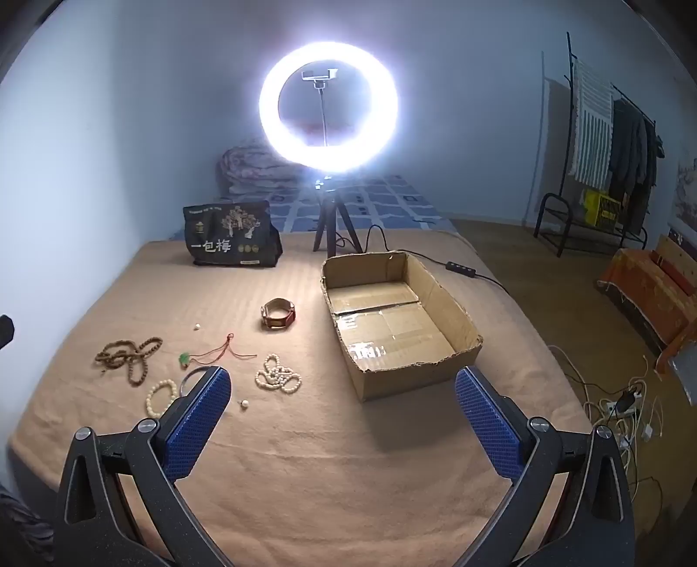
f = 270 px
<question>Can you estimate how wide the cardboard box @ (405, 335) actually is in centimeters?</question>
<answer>18.5</answer>
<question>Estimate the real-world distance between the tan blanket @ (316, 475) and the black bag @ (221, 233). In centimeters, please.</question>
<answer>53.0</answer>
